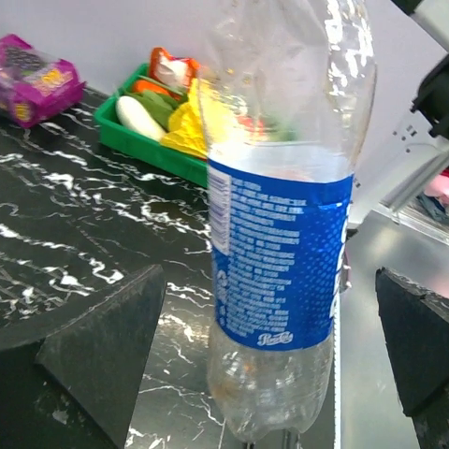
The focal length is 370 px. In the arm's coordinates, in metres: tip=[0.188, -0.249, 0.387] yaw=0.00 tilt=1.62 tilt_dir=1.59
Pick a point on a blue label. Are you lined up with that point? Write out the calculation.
Blue label: at (277, 228)
Spot straight below the gripper: (267, 275)
Gap right in the image ≈ -0.008 m (as if seen from straight overhead; perspective puts the point's pixel right of the landing spot)
Gap up in the image ≈ 0.001 m
Image right, in the arm's axes = (cos(yaw), sin(yaw)) = (cos(0.00), sin(0.00)) = (1.000, 0.000)
Image up, in the arm's axes = (-sin(yaw), cos(yaw)) = (0.000, 1.000)
Move = gap right · image right + gap up · image up = -0.008 · (1.000, 0.000) + 0.001 · (0.000, 1.000) = (-0.008, 0.001) m
Goal = tip + move = (0.188, -0.249) + (-0.008, 0.001) = (0.180, -0.248) m
Length of the move = √((-0.008)² + 0.001²) = 0.008 m
Lined up (within 0.02 m)? 0.008 < 0.02, so yes
